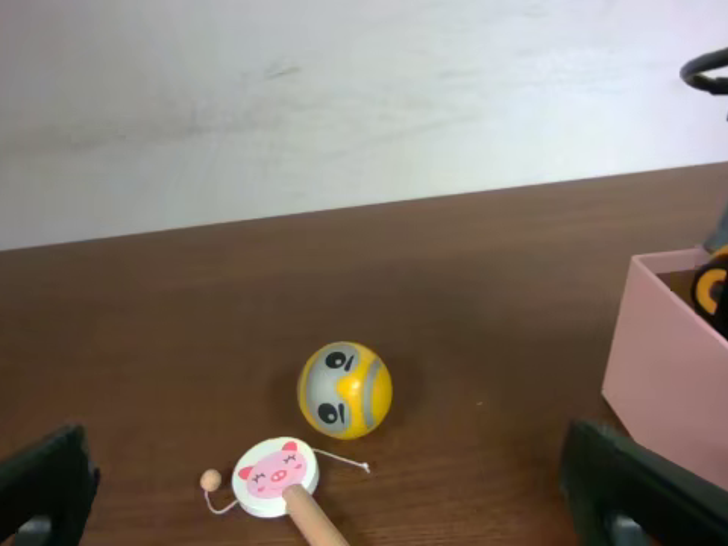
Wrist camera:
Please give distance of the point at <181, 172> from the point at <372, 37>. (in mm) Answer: Around 278 mm.
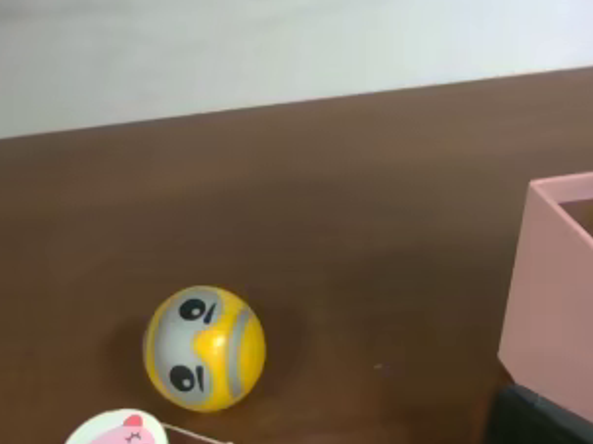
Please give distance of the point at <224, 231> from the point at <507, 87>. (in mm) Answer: Around 347 mm.
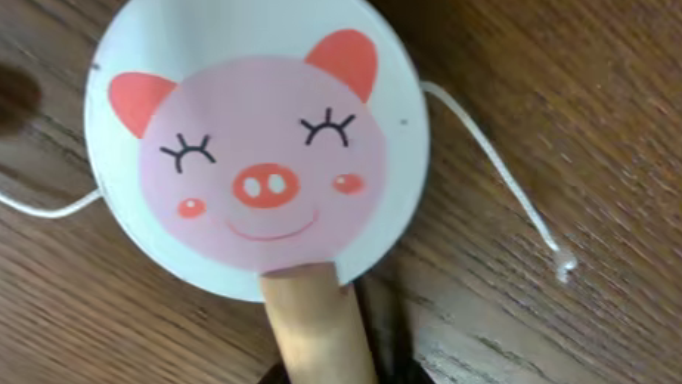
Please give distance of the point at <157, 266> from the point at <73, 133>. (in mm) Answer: Around 26 mm.
